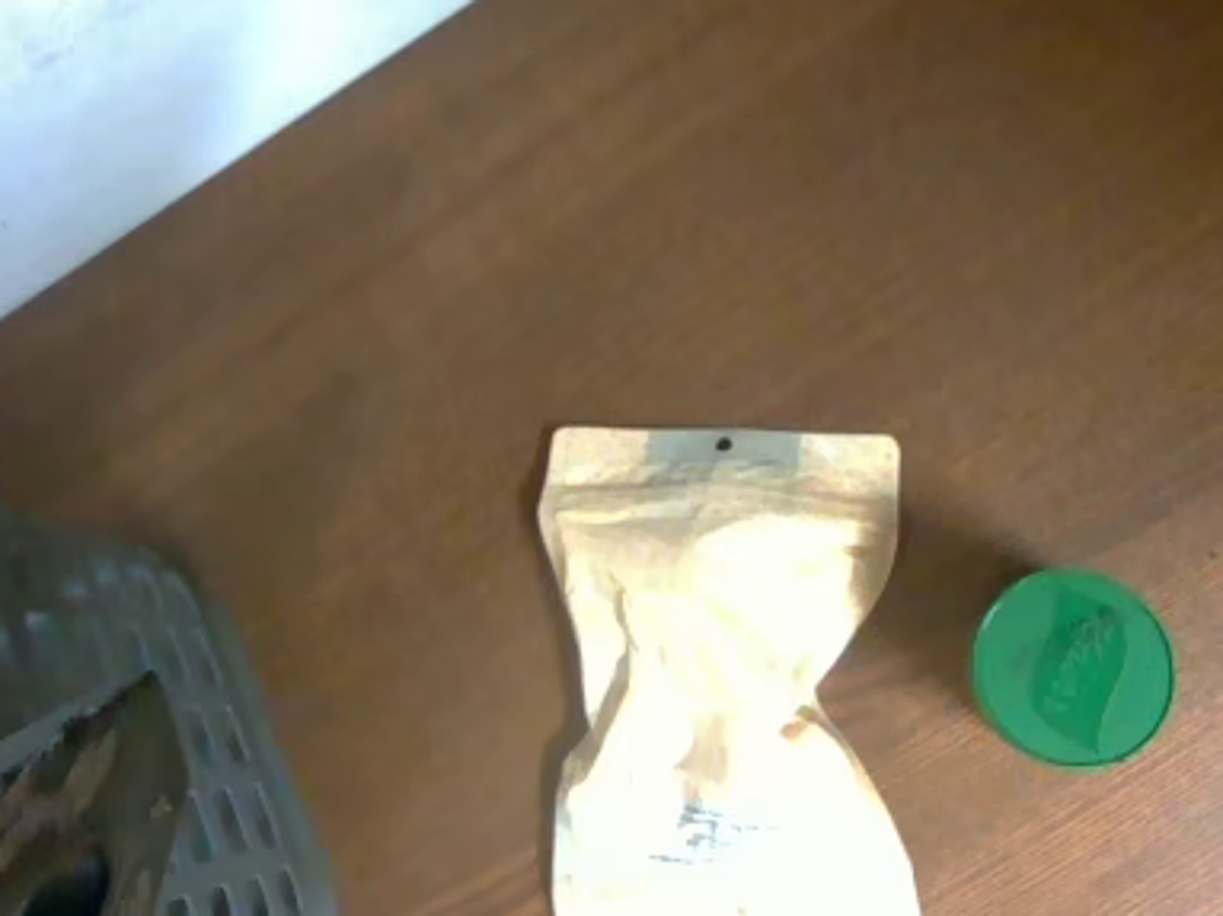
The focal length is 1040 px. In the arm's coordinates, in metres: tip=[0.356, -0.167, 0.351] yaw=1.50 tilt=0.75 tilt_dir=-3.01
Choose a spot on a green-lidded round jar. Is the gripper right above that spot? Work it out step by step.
Green-lidded round jar: pixel (1074, 665)
Spot straight below the gripper: (884, 682)
Error right in the picture ≈ 0.067 m
Error up in the picture ≈ 0.007 m
Picture right, in the arm's axes = (cos(yaw), sin(yaw)) = (cos(1.50), sin(1.50)) = (0.071, 0.997)
Picture up, in the arm's axes = (-sin(yaw), cos(yaw)) = (-0.997, 0.071)
Move = error right · picture right + error up · picture up = 0.067 · (0.071, 0.997) + 0.007 · (-0.997, 0.071) = (-0.002, 0.067) m
Target = tip + move = (0.356, -0.167) + (-0.002, 0.067) = (0.354, -0.100) m
Length of the move = √((-0.002)² + 0.067²) = 0.067 m
Lined up (within 0.02 m)? 0.067 ≥ 0.02, so no
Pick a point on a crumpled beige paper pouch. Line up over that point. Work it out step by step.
Crumpled beige paper pouch: pixel (723, 671)
Spot straight below the gripper: (884, 682)
Error right in the picture ≈ -0.061 m
Error up in the picture ≈ 0.004 m
Picture right, in the arm's axes = (cos(yaw), sin(yaw)) = (cos(1.50), sin(1.50)) = (0.071, 0.997)
Picture up, in the arm's axes = (-sin(yaw), cos(yaw)) = (-0.997, 0.071)
Move = error right · picture right + error up · picture up = -0.061 · (0.071, 0.997) + 0.004 · (-0.997, 0.071) = (-0.008, -0.061) m
Target = tip + move = (0.356, -0.167) + (-0.008, -0.061) = (0.348, -0.228) m
Length of the move = √((-0.008)² + (-0.061)²) = 0.062 m
Lined up already (within 0.02 m)? 0.062 ≥ 0.02, so no
